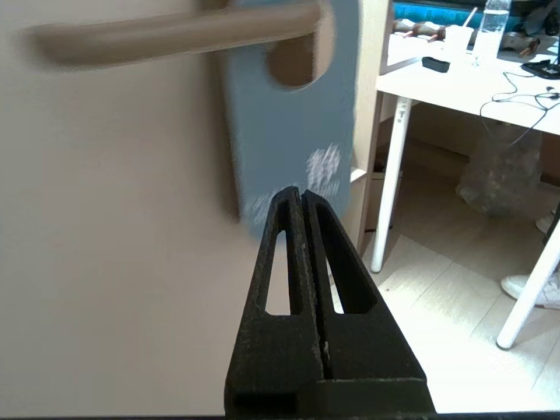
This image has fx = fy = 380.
Operator: If I'm looking through this camera, how far away is point (516, 157), in cm? No need to be exact. Reply in plain English.
Robot: The image puts point (516, 157) at a depth of 155 cm.
Operator: If I'm looking through this camera, how far away is point (179, 66), in cm? No need to be exact. Reply in plain English.
Robot: The image puts point (179, 66) at a depth of 23 cm.
Operator: If I'm looking through this camera, how far away is point (356, 208), in cm? No need to be exact. Reply in plain English.
Robot: The image puts point (356, 208) at a depth of 133 cm.
Operator: If I'm looking through this camera, how far away is point (150, 100), in cm? No need to be exact. Reply in plain English.
Robot: The image puts point (150, 100) at a depth of 23 cm.
Operator: If I'm looking through this camera, how far away is point (323, 35), in cm? No need to be exact. Reply in plain English.
Robot: The image puts point (323, 35) at a depth of 21 cm.
